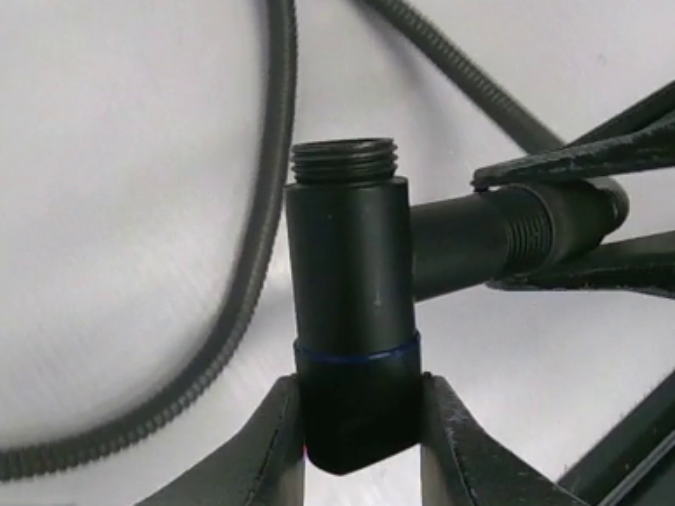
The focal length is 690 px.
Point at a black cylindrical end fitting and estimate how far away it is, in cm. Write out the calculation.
Position in the image: (358, 355)
Edges: (342, 142), (365, 464)
Size in pixels = √((365 − 342)² + (464 − 142)²) = 323 px
Actual size ≈ 6.1 cm
Distance = focal length × actual size ÷ size in pixels = 690 × 6.1 ÷ 323 = 13.0 cm
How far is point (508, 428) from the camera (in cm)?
34.0
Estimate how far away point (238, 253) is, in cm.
30.1
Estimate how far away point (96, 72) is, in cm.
28.9
